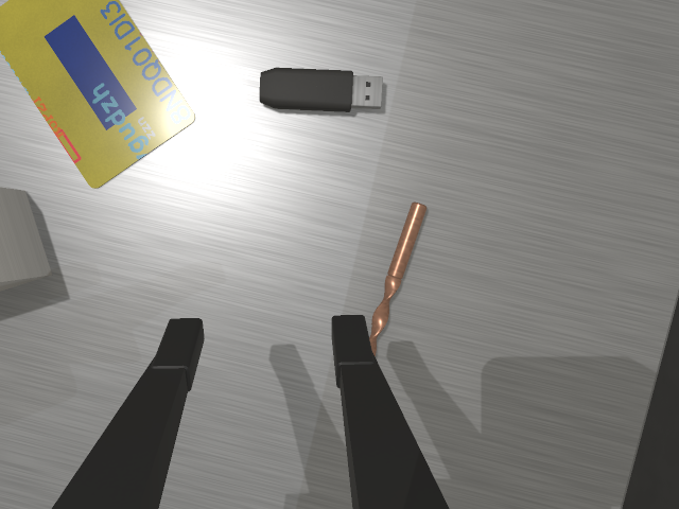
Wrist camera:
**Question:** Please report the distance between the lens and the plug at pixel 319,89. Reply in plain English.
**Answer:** The range from the camera to the plug at pixel 319,89 is 21.5 centimetres.

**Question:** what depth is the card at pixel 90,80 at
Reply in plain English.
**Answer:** The card at pixel 90,80 lies at roughly 22.2 centimetres from the camera.

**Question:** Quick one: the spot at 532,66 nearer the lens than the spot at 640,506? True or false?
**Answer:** True.

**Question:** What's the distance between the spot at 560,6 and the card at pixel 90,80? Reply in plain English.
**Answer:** The 3D distance between the spot at 560,6 and the card at pixel 90,80 comes to 19.4 centimetres.

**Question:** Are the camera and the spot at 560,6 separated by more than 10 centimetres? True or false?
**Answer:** True.

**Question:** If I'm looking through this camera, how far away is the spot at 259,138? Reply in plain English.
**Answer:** From the lens, the spot at 259,138 is about 22.4 centimetres away.

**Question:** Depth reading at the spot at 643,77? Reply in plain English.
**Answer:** The spot at 643,77 has a depth from the camera of 22.5 centimetres.

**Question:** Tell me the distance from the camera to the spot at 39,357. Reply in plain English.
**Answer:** Along the camera's viewing axis, the spot at 39,357 is 22.7 centimetres out.

